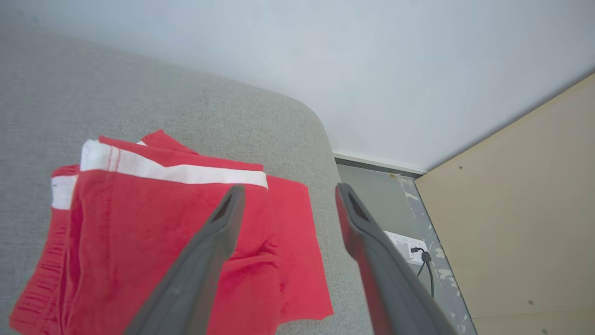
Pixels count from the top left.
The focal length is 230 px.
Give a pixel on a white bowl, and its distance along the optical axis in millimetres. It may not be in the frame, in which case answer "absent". absent
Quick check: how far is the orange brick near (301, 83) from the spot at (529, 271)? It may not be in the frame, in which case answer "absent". absent
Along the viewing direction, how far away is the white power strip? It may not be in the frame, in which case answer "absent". approximately 794 millimeters
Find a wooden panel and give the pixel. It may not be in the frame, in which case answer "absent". (511, 209)
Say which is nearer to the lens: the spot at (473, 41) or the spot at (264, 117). the spot at (264, 117)
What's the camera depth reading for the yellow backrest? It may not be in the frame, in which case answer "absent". absent
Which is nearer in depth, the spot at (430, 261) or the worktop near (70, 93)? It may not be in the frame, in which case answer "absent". the worktop near (70, 93)
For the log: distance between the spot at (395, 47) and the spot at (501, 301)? approximately 846 millimeters
